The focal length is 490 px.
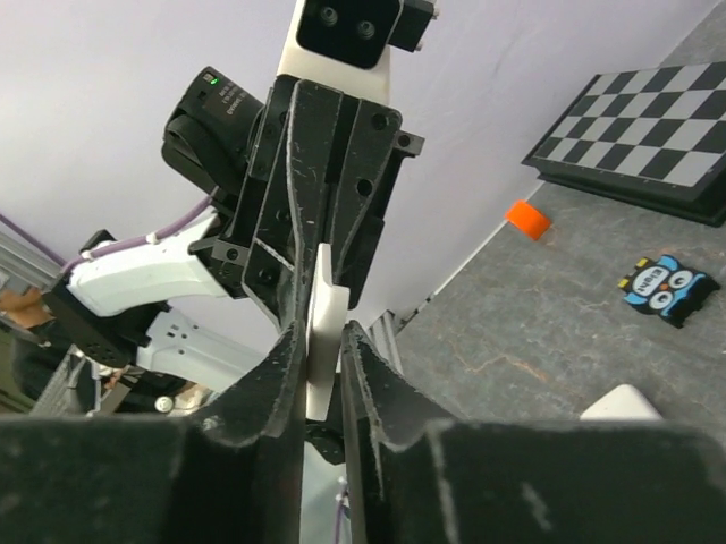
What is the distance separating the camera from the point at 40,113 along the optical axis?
2.269 feet

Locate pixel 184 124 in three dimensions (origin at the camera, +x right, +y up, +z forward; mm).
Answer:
(-108, 89, 289)

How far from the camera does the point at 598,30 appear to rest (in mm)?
718

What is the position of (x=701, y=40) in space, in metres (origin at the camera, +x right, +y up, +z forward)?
(0.415, 0.285, 0.629)

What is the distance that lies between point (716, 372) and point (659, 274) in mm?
99

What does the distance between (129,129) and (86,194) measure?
13.1 cm

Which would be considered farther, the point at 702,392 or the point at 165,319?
the point at 165,319

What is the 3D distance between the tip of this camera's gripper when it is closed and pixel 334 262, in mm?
45

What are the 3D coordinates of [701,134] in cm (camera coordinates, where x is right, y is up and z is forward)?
(31.8, 13.0, 48.2)

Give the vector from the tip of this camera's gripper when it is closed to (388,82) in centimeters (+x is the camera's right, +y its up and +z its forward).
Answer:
(2.4, 11.2, 9.6)

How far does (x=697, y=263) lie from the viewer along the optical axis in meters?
0.449

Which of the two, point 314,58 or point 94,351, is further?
point 94,351

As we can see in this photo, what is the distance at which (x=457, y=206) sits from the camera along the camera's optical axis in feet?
2.651

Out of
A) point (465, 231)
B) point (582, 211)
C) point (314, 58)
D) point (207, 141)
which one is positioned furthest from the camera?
point (465, 231)

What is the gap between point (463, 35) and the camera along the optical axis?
2.316 feet

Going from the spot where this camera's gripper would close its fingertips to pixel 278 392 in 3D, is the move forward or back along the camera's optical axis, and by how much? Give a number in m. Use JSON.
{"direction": "back", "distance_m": 0.059}

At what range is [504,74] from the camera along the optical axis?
73.1cm

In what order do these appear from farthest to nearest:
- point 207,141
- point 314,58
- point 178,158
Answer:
1. point 178,158
2. point 207,141
3. point 314,58

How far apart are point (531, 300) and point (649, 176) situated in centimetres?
18.0

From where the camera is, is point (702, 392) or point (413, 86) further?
point (413, 86)

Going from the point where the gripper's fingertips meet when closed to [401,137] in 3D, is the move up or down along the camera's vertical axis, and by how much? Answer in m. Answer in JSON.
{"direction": "up", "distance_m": 0.084}

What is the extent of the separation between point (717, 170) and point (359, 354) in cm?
46.2

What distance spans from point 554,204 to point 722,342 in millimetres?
319

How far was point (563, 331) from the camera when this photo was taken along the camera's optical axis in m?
0.528

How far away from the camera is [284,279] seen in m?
0.216

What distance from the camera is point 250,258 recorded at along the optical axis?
0.747 feet

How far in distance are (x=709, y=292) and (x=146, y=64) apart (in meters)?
0.721
